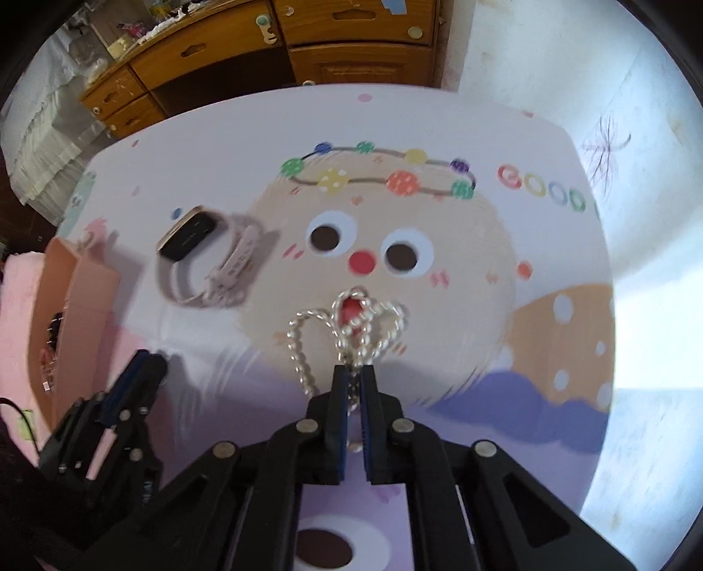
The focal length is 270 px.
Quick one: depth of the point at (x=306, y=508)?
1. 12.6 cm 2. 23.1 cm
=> 1. 12.6 cm
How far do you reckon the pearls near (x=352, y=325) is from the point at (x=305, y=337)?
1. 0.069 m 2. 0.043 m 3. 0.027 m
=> 3. 0.027 m
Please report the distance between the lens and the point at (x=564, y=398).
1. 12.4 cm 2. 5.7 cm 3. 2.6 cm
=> 1. 12.4 cm
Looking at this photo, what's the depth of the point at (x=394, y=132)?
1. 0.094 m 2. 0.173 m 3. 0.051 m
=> 2. 0.173 m
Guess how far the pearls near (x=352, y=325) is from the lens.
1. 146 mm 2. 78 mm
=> 1. 146 mm
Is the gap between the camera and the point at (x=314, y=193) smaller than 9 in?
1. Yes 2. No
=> 1. Yes
